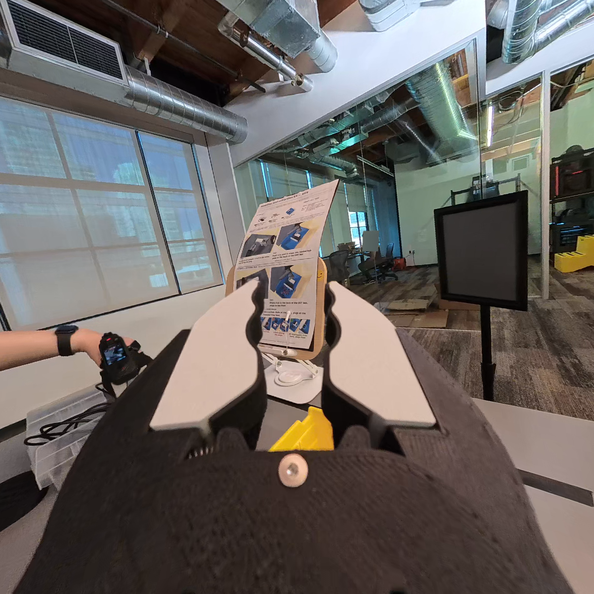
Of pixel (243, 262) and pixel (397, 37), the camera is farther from pixel (397, 37).
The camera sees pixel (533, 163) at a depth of 3.38 m.
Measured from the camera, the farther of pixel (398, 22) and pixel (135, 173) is pixel (135, 173).
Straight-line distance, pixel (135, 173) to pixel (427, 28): 3.21 m.
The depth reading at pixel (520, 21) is 1.94 m.
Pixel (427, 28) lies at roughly 2.02 m from the camera.
